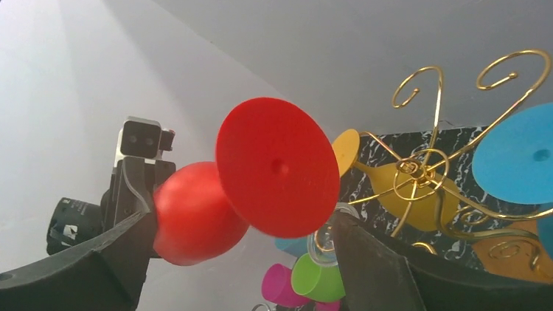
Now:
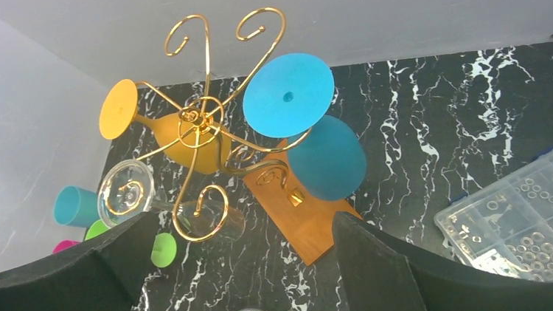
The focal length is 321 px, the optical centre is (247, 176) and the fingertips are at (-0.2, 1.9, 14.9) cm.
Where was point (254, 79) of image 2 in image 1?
[492, 133]
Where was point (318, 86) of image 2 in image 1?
out of view
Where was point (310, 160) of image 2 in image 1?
out of view
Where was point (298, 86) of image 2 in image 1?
out of view
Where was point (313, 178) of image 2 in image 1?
out of view
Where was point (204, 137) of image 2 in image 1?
[422, 191]
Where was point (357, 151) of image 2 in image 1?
out of view
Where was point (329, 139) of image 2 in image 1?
out of view
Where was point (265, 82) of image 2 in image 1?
[506, 137]
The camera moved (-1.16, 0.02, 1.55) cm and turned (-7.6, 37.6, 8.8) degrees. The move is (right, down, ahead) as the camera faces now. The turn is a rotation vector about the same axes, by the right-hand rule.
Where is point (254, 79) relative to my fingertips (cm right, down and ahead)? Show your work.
In image 1: (492, 133)
Lens distortion: small, but the point shifts too little to triangulate reliably
Depth by eye: about 27.3 cm
Right of the camera = (x - centre x) * depth / focal length = (254 - 247) * 27.3 / 321 = 0.6 cm
Down from the camera = (y - centre y) * depth / focal length = (79 - 176) * 27.3 / 321 = -8.2 cm
Offset = (right, down, depth) - fingertips = (0.6, -8.2, 27.3) - (-0.2, 1.9, 14.9) = (0.8, -10.1, 12.4) cm
If I closed now, would that point be between the fingertips? no
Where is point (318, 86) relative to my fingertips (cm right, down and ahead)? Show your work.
In image 1: out of view, so can't triangulate
Depth by eye: about 24.2 cm
Right of the camera = (x - centre x) * depth / focal length = (318 - 247) * 24.2 / 321 = 5.4 cm
Down from the camera = (y - centre y) * depth / focal length = (86 - 176) * 24.2 / 321 = -6.8 cm
Offset = (right, down, depth) - fingertips = (5.4, -6.8, 24.2) - (-0.2, 1.9, 14.9) = (5.6, -8.7, 9.3) cm
If I closed now, would that point be between the fingertips? no
